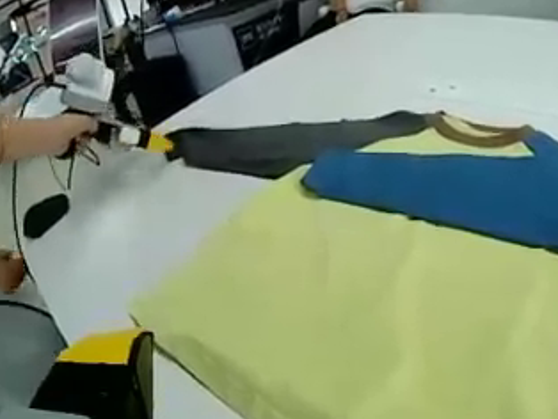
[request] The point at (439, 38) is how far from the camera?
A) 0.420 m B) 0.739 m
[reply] B
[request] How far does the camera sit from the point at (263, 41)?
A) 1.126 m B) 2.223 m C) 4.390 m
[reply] B
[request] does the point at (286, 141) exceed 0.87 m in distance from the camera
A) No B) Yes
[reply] A
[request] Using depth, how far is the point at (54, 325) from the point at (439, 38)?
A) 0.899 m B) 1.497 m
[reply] A
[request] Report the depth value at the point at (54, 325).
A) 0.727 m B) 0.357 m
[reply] B
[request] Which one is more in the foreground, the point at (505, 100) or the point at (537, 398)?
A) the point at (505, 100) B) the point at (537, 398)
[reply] B
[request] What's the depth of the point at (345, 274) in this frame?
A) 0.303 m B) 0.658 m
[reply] A
